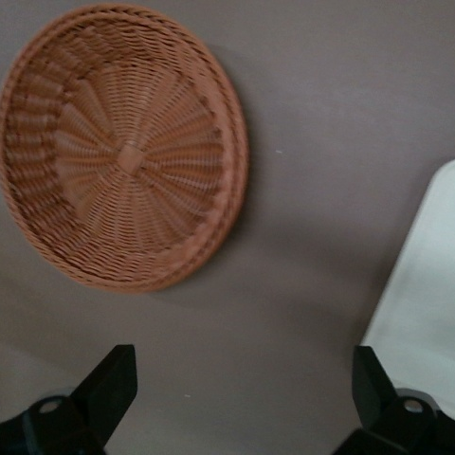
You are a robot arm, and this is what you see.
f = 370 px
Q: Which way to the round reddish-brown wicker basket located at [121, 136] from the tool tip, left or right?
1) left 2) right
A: 1
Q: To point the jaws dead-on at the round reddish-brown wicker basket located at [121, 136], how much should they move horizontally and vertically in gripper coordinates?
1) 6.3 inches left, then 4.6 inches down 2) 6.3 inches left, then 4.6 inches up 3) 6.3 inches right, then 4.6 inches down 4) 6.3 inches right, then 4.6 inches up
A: 2
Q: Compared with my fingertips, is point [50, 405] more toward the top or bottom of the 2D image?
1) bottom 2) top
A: 1
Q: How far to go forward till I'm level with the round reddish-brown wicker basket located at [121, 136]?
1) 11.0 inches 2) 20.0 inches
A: 1
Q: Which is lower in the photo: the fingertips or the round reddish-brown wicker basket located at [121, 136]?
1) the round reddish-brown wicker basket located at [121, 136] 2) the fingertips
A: 2
